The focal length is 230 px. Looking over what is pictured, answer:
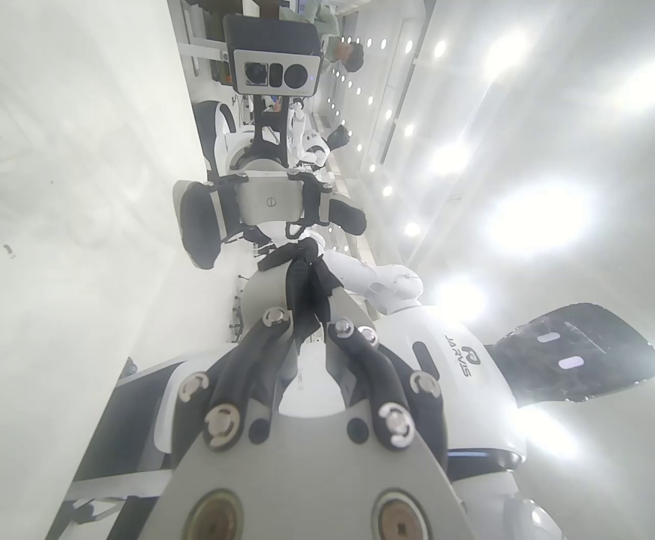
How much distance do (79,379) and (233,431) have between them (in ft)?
1.063

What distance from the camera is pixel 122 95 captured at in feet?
1.047

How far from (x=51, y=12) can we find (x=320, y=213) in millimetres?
331

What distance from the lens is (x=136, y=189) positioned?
351mm

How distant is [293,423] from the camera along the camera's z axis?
62 millimetres

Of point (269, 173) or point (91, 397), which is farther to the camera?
point (91, 397)

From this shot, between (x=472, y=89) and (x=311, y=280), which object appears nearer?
(x=311, y=280)

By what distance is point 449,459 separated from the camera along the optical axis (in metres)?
0.349

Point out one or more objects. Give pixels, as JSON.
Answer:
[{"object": "limp black zip tie", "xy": [294, 236]}]

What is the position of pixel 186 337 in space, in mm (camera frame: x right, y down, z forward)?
(-1196, 638, 2114)

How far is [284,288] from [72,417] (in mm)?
321

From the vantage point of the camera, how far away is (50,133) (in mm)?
222

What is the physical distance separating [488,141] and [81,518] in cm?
546.2

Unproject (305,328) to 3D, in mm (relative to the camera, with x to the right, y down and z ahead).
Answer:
(-5, 31, 119)

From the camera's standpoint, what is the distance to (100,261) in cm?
28.5

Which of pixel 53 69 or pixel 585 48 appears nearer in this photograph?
pixel 53 69

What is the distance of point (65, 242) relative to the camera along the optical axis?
23.8cm

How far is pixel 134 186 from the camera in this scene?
0.346 metres
